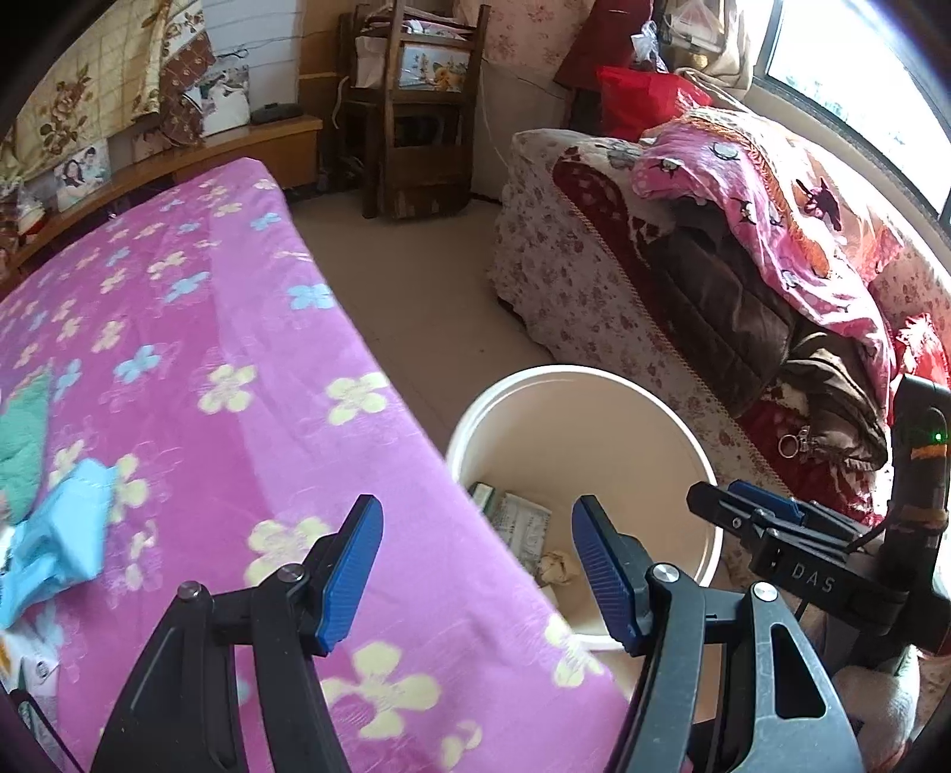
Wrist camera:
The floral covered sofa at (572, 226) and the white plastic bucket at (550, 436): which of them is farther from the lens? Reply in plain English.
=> It would be the floral covered sofa.
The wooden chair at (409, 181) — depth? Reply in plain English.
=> Roughly 108.3cm from the viewpoint.
